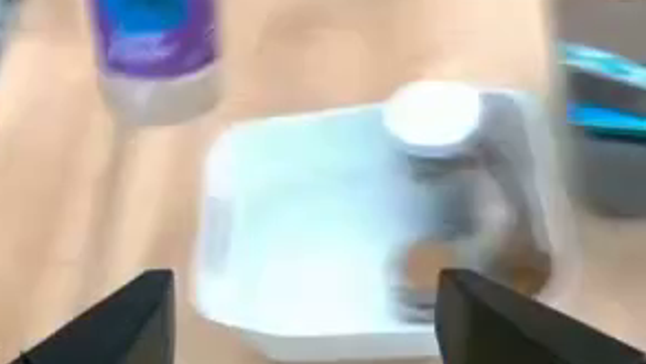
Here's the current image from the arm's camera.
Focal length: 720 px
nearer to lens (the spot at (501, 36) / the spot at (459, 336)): The spot at (459, 336).
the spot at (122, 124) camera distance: 60 cm.
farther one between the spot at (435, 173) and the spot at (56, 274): The spot at (56, 274).
